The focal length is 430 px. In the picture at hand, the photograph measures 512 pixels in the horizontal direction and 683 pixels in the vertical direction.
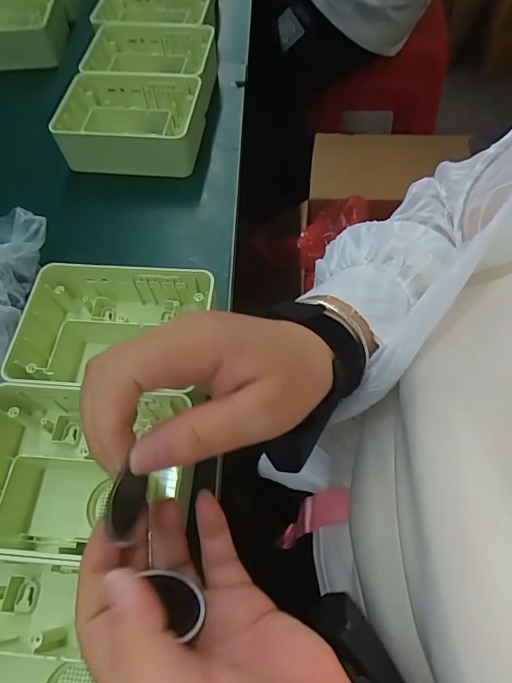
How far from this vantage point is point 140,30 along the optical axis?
1.731 ft

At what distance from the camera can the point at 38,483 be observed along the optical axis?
1.002 feet

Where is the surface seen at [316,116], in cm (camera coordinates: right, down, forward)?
(16.3, -61.0, 116.9)

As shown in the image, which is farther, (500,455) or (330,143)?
(330,143)

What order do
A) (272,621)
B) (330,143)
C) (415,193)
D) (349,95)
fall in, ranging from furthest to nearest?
(349,95)
(330,143)
(415,193)
(272,621)

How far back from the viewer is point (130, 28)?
20.60 inches

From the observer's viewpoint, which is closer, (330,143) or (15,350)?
(15,350)

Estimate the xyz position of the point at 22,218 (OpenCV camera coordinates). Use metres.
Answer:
(-0.198, -0.104, 0.365)

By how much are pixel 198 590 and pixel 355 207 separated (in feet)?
2.639

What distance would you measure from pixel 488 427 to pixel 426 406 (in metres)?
0.038

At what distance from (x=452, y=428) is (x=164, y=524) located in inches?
6.04

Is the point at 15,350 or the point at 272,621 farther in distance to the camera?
the point at 15,350

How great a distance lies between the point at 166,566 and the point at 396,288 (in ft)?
0.702

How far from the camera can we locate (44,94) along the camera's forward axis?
567 mm

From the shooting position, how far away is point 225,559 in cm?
21.7

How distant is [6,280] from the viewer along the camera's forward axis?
14.65 inches

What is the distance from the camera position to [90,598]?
185mm

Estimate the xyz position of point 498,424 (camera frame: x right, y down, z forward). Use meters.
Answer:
(0.114, 0.039, 0.202)

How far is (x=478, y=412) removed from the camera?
211 mm

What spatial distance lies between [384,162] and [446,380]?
86.6cm

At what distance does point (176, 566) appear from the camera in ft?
0.717

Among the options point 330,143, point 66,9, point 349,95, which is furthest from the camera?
point 349,95

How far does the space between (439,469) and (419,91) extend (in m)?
1.381
